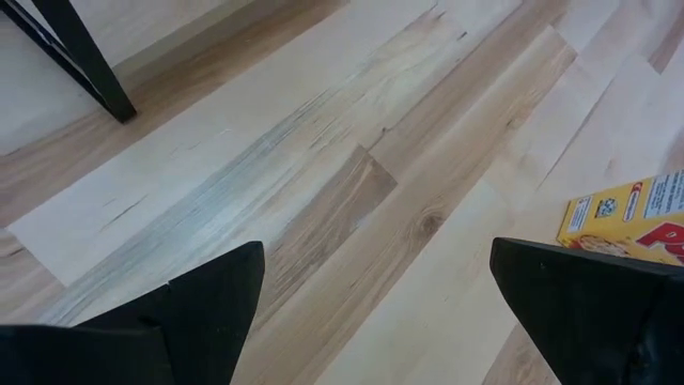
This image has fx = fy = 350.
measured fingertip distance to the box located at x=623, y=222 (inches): 8.2
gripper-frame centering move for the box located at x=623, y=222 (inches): right 6.8 / down 1.5
